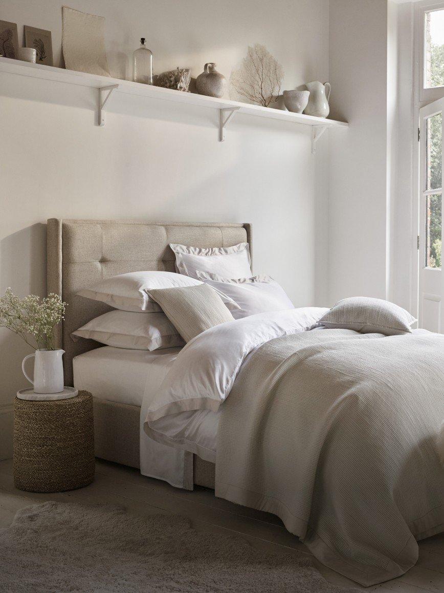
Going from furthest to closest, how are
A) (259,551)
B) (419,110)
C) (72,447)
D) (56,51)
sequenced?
1. (419,110)
2. (56,51)
3. (72,447)
4. (259,551)

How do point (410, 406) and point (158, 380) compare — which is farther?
point (158, 380)

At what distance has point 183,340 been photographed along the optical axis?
3105 millimetres

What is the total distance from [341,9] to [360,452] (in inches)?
151

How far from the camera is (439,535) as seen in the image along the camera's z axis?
2328 millimetres

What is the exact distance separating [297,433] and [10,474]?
4.67ft

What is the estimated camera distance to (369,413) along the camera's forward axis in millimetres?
2170

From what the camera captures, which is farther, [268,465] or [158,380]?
[158,380]

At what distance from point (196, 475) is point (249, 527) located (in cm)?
39

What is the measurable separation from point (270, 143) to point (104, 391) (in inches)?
88.7

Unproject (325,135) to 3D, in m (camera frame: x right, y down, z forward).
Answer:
(0.78, -1.21, 4.99)

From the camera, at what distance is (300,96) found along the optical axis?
4406 millimetres

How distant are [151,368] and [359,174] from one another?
2704mm

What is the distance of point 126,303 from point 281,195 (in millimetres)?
1932

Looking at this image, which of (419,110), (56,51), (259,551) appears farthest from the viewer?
(419,110)

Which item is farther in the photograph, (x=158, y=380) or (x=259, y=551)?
(x=158, y=380)

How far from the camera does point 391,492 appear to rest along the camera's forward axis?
2.09 m

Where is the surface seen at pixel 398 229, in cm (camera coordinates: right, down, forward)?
(129, -49, 483)

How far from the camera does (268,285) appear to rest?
3.80 m

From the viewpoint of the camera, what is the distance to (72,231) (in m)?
3.19

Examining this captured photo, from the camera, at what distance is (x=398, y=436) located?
2.17 meters

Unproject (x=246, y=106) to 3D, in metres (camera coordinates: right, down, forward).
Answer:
(0.15, -1.15, 4.00)

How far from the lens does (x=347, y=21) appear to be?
4.86 meters
